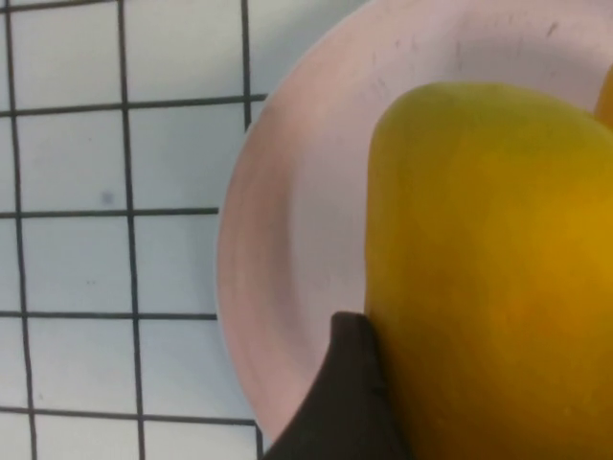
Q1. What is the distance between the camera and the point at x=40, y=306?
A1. About 23.9 centimeters.

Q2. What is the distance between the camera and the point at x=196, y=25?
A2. About 21.7 centimeters.

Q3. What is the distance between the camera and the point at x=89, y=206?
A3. About 23.2 centimeters.

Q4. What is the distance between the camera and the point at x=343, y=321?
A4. About 11.1 centimeters.

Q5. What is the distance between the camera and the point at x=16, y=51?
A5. About 23.5 centimeters.

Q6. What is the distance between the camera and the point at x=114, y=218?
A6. About 23.0 centimeters.

